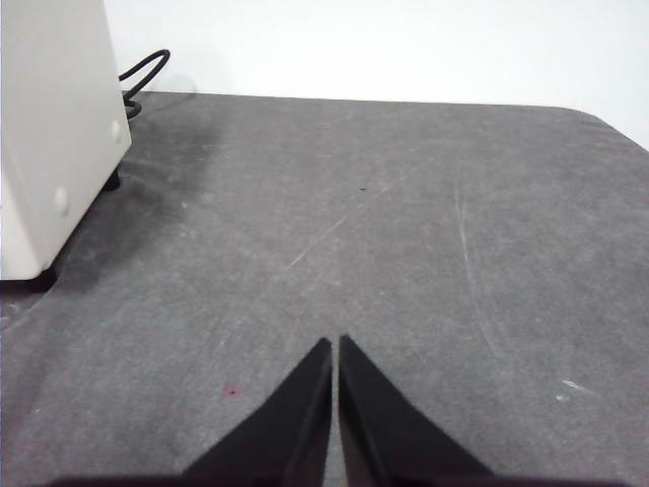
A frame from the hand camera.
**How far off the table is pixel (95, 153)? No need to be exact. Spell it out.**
six centimetres

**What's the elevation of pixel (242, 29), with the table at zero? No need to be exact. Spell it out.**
nine centimetres

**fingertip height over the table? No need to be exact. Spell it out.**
eleven centimetres

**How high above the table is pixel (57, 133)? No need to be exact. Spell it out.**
nine centimetres

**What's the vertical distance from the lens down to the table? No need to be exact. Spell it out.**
twenty-one centimetres

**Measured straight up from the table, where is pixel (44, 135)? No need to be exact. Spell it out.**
ten centimetres

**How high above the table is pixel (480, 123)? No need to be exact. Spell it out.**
zero centimetres

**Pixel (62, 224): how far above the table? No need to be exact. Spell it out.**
four centimetres

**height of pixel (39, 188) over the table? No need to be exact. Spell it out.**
seven centimetres

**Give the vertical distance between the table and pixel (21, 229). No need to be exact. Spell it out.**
six centimetres

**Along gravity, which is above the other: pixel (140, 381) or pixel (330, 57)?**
pixel (330, 57)

